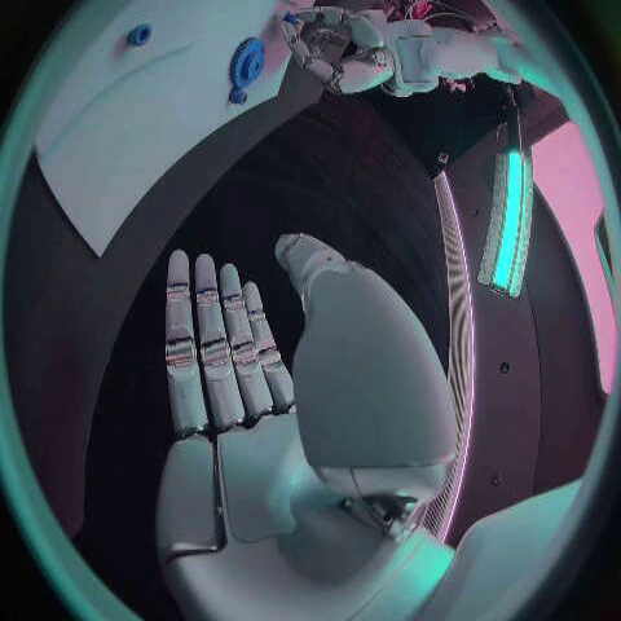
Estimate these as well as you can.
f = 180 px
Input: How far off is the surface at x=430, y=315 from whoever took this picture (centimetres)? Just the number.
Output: 120.1
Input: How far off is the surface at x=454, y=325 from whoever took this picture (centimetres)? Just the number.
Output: 144.3
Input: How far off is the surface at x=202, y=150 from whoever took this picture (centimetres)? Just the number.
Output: 18.3
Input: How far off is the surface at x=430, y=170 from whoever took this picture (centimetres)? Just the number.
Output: 210.8
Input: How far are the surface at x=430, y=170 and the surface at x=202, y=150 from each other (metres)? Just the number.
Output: 3.352
